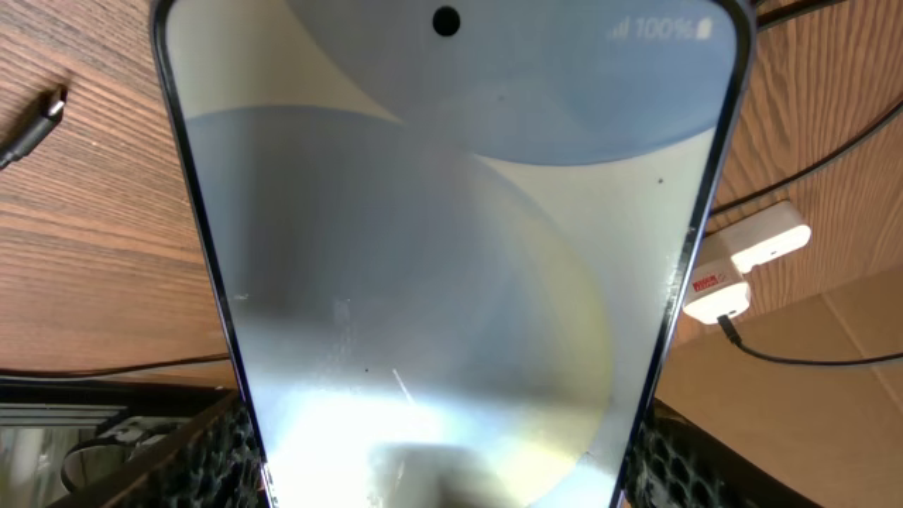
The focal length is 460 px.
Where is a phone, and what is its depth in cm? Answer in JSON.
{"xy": [453, 153], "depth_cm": 6.3}
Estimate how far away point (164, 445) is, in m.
0.069
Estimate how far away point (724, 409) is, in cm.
66.7
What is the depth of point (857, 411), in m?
0.584
